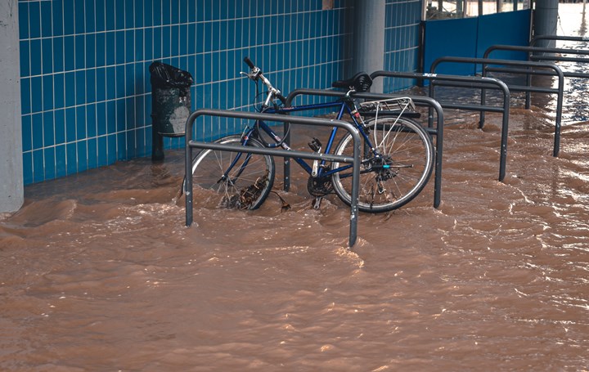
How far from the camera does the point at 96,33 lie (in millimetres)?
8242

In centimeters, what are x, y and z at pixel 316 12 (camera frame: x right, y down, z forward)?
(28, -215, 1138)

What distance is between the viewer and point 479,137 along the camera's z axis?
32.8 ft

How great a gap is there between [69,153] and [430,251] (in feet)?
11.9

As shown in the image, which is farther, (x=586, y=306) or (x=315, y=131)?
(x=315, y=131)

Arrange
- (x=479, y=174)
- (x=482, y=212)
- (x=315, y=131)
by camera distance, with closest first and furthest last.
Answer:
(x=482, y=212), (x=479, y=174), (x=315, y=131)

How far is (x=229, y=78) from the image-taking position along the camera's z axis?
32.6ft

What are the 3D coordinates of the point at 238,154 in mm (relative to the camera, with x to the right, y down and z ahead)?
(-431, -246, 7055)

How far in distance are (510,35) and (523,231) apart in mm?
10331

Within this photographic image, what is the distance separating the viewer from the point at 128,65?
28.3 feet

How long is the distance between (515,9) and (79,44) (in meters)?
10.4

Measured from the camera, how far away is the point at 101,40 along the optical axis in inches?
327

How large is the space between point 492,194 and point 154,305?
11.6ft

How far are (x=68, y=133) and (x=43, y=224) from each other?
1.78 meters

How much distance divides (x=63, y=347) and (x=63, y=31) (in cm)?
408

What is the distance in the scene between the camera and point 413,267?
573 centimetres

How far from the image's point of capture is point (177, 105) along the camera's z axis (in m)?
8.50

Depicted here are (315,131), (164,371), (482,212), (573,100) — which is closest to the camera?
(164,371)

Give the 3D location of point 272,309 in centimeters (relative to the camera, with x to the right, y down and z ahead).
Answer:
(-12, 68, 503)

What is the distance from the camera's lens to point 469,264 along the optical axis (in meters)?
5.81

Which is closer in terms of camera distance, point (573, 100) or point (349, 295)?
point (349, 295)

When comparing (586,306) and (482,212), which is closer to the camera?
(586,306)

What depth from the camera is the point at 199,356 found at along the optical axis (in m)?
4.43
